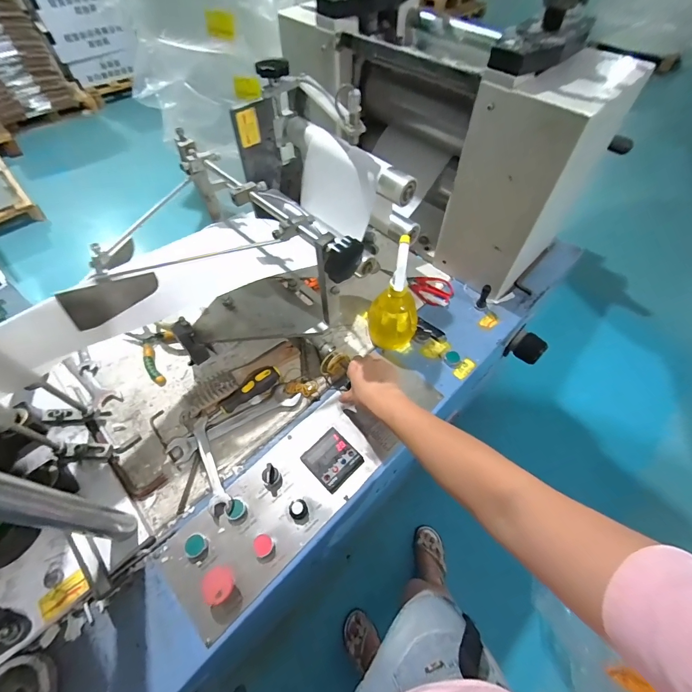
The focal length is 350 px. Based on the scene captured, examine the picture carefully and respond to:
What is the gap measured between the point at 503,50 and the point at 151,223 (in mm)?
2274

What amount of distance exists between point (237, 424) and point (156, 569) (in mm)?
216

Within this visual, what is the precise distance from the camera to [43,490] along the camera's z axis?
0.35m

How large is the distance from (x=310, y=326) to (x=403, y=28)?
25.82 inches

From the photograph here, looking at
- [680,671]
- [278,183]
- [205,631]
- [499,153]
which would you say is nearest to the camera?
[680,671]

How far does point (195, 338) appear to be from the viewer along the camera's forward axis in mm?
597

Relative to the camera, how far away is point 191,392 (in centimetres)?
59.2

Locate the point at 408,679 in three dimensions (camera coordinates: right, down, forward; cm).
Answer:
(8.4, 44.8, 46.9)

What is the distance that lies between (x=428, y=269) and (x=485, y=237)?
148 mm

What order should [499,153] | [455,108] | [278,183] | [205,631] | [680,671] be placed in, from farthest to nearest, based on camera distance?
[278,183], [455,108], [499,153], [205,631], [680,671]

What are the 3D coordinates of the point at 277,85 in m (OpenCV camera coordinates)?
(-0.124, -0.471, 0.630)

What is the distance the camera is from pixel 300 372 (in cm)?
64.1

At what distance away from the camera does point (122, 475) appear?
1.737 feet

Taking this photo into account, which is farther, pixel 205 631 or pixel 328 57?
pixel 328 57

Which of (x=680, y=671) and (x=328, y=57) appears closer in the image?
(x=680, y=671)

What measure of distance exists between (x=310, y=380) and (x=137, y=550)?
34.3cm

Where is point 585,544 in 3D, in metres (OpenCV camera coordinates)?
(0.184, 0.153, 0.268)

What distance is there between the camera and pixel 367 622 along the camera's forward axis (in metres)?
1.02

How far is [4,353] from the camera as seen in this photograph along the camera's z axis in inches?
15.94

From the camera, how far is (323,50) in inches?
25.66

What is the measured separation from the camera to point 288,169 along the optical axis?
2.545 ft

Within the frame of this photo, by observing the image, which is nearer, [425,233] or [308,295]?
[308,295]

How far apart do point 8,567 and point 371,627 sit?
3.044 feet
